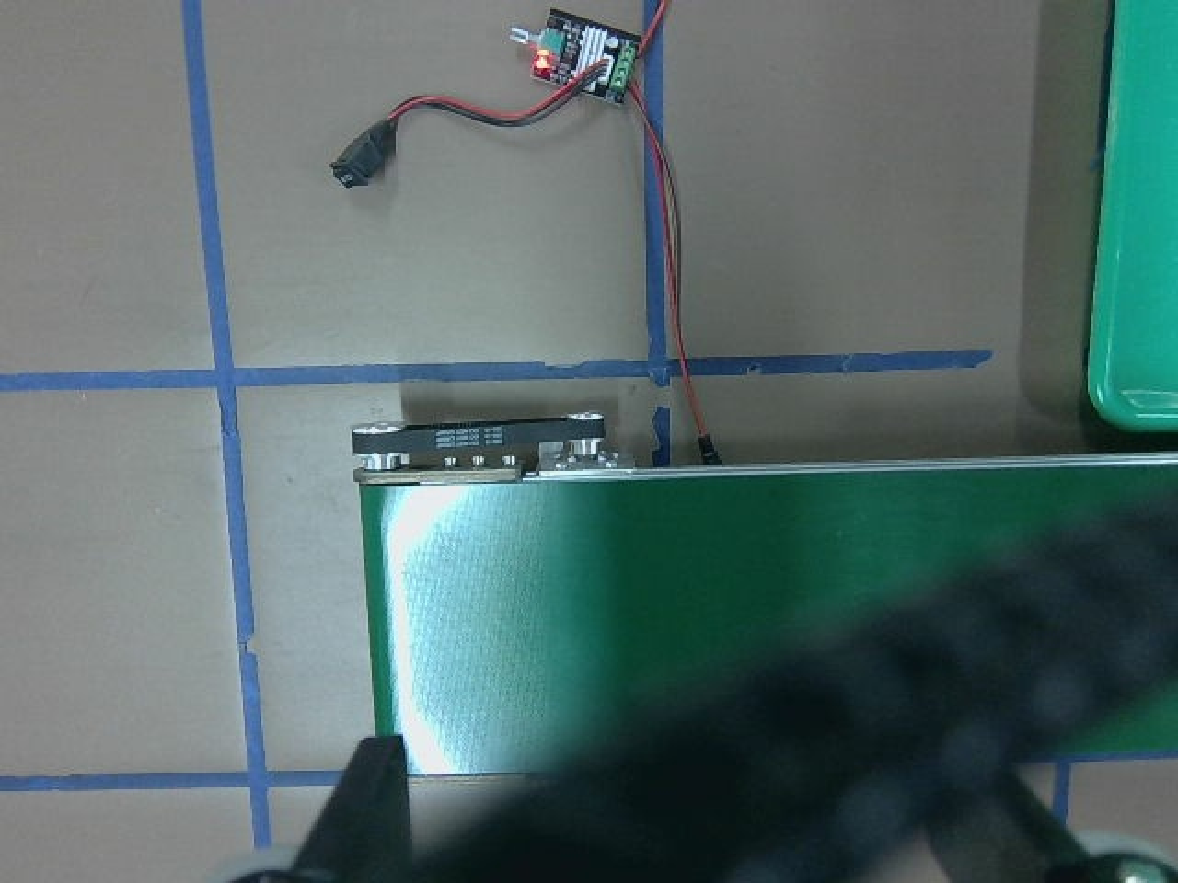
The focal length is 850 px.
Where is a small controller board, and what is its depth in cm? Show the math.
Pixel: (571, 45)
Opposite edges: (513, 34), (632, 71)
Size in the image = √((632 - 513)² + (71 - 34)²) = 125 px
Real size ≈ 6.6 cm
Depth = focal length × real size / size in the image = 850 × 6.6 / 125 = 44.9 cm
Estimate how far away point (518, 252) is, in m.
0.466
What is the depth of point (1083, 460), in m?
0.410
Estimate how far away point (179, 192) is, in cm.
46.0
